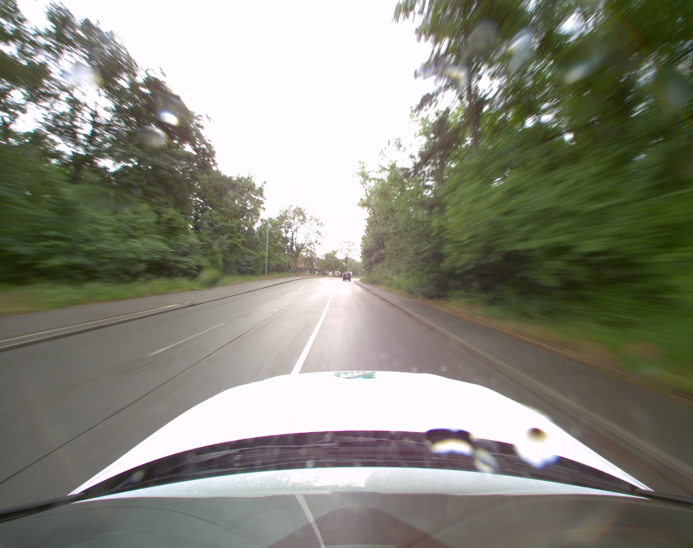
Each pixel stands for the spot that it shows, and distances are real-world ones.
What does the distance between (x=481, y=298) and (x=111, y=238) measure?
17.5 m

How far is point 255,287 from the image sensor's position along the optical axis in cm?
2110

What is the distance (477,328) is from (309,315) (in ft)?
17.8

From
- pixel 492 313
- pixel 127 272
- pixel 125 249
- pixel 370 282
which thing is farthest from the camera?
pixel 370 282

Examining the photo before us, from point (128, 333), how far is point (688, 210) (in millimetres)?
11782

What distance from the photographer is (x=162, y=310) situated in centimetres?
956

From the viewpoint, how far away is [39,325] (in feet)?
21.8

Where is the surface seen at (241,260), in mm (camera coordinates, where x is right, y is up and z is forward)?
(-13094, 1448, 31017)

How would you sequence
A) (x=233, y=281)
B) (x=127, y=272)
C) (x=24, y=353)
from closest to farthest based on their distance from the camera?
(x=24, y=353), (x=127, y=272), (x=233, y=281)

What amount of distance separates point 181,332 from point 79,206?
10.7m

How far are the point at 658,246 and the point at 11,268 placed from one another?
65.5ft

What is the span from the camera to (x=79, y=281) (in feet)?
38.6

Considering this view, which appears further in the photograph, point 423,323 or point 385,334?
point 423,323

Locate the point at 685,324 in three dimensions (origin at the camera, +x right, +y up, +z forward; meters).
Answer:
(4.54, -0.70, 3.52)

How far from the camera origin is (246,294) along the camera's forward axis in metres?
16.6

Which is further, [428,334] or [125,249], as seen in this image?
[125,249]

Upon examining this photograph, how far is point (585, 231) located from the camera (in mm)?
4685

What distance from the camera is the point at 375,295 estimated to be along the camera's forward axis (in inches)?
691

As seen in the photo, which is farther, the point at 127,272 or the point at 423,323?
the point at 127,272

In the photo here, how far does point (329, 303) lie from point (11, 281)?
42.3 ft

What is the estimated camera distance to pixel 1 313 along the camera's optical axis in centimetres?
739

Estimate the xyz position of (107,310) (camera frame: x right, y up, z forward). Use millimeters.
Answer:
(-8372, -1291, 8888)

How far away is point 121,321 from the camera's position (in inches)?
304
